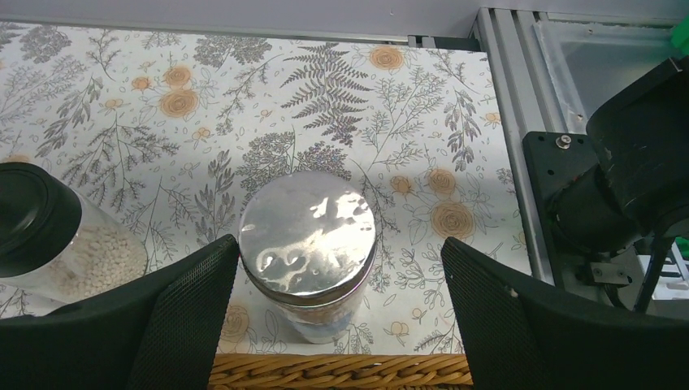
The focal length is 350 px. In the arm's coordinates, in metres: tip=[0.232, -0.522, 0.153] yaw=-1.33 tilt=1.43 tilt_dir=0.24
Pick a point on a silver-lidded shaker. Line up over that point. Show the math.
Silver-lidded shaker: pixel (307, 225)
Going straight down, the gripper lands at: (341, 242)
Gap right in the image ~ -0.014 m
Gap up in the image ~ 0.002 m
Image right, in the arm's axes = (cos(yaw), sin(yaw)) = (cos(-1.33), sin(-1.33)) = (0.238, -0.971)
Image up, in the arm's axes = (-sin(yaw), cos(yaw)) = (0.971, 0.238)
Move = gap right * image right + gap up * image up = -0.014 * (0.238, -0.971) + 0.002 * (0.971, 0.238) = (-0.001, 0.014) m
New position = tip + move = (0.232, -0.522) + (-0.001, 0.014) = (0.231, -0.508) m
Distance to move = sqrt((-0.001)**2 + 0.014**2) = 0.014 m
Lined up before the move (within 0.02 m)? 0.014 < 0.02, so yes
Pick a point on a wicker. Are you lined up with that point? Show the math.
Wicker: pixel (242, 371)
Going straight down, the gripper lands at: (341, 242)
Gap right in the image ~ -0.053 m
Gap up in the image ~ -0.044 m
Image right, in the arm's axes = (cos(yaw), sin(yaw)) = (cos(-1.33), sin(-1.33)) = (0.238, -0.971)
Image up, in the arm's axes = (-sin(yaw), cos(yaw)) = (0.971, 0.238)
Move = gap right * image right + gap up * image up = -0.053 * (0.238, -0.971) + (-0.044) * (0.971, 0.238) = (-0.055, 0.041) m
New position = tip + move = (0.232, -0.522) + (-0.055, 0.041) = (0.177, -0.481) m
Distance to move = sqrt((-0.055)**2 + 0.041**2) = 0.069 m
Lined up (within 0.02 m)? 0.069 >= 0.02, so no
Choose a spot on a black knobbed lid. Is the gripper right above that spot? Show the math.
Black knobbed lid: pixel (39, 202)
Going straight down, the gripper lands at: (341, 242)
Gap right in the image ~ -0.167 m
Gap up in the image ~ 0.035 m
Image right, in the arm's axes = (cos(yaw), sin(yaw)) = (cos(-1.33), sin(-1.33)) = (0.238, -0.971)
Image up, in the arm's axes = (-sin(yaw), cos(yaw)) = (0.971, 0.238)
Move = gap right * image right + gap up * image up = -0.167 * (0.238, -0.971) + 0.035 * (0.971, 0.238) = (-0.006, 0.170) m
New position = tip + move = (0.232, -0.522) + (-0.006, 0.170) = (0.226, -0.352) m
Distance to move = sqrt((-0.006)**2 + 0.170**2) = 0.170 m
Lined up (within 0.02 m)? 0.170 >= 0.02, so no
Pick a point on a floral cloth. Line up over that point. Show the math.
Floral cloth: pixel (166, 118)
Going straight down, the gripper lands at: (341, 242)
Gap right in the image ~ -0.181 m
Gap up in the image ~ 0.196 m
Image right, in the arm's axes = (cos(yaw), sin(yaw)) = (cos(-1.33), sin(-1.33)) = (0.238, -0.971)
Image up, in the arm's axes = (-sin(yaw), cos(yaw)) = (0.971, 0.238)
Move = gap right * image right + gap up * image up = -0.181 * (0.238, -0.971) + 0.196 * (0.971, 0.238) = (0.147, 0.222) m
New position = tip + move = (0.232, -0.522) + (0.147, 0.222) = (0.379, -0.300) m
Distance to move = sqrt(0.147**2 + 0.222**2) = 0.266 m
Lined up before the move (within 0.02 m)? 0.266 >= 0.02, so no
